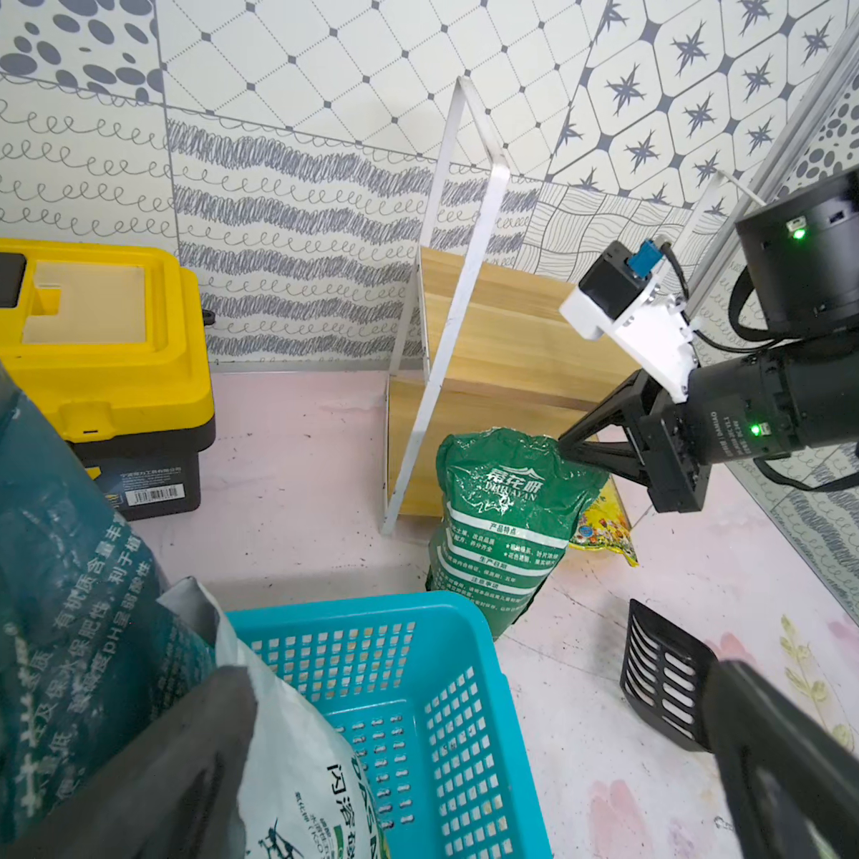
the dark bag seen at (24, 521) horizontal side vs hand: Left.
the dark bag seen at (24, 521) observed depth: 5.7 inches.
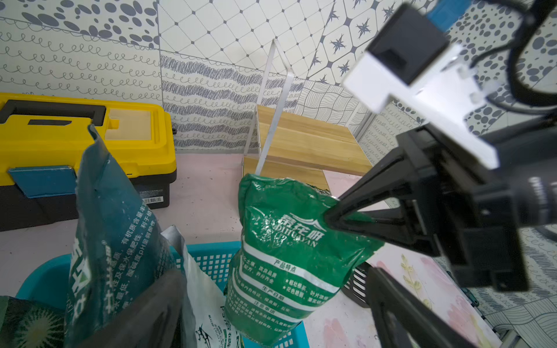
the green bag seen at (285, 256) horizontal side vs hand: Right.
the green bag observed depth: 7.2 inches.
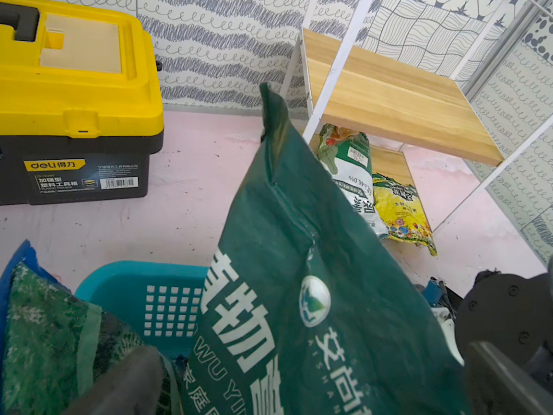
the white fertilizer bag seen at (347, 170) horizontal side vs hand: Right.
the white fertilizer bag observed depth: 20.2 inches.
